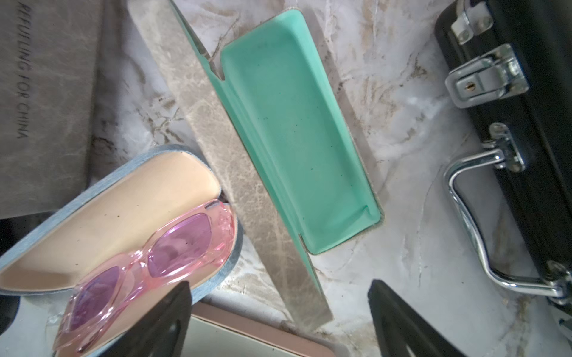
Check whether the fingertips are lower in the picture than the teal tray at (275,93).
Yes.
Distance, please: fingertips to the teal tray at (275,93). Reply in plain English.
Something like 12.8cm.
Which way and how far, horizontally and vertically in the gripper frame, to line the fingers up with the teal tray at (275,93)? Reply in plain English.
Move 0.7cm left and 7.3cm up.
